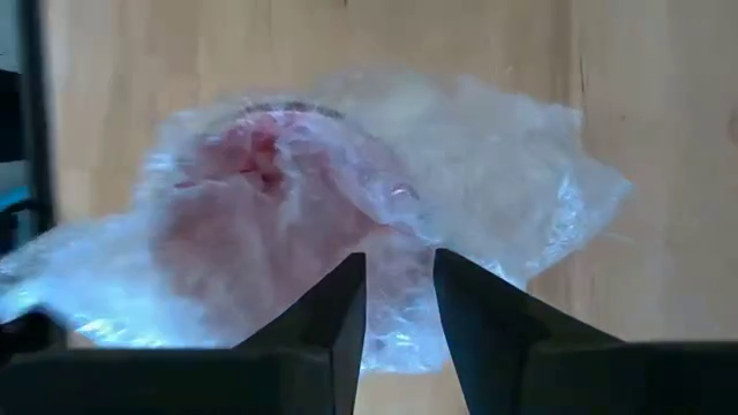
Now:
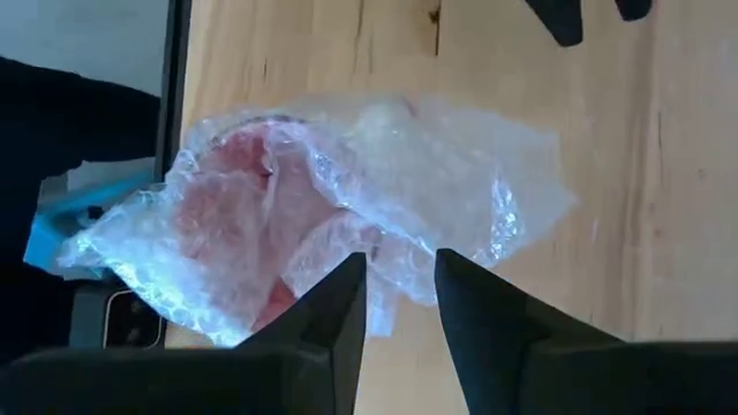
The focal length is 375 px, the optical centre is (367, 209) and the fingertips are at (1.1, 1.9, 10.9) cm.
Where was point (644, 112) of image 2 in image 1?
[565, 56]
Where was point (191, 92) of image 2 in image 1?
[61, 88]
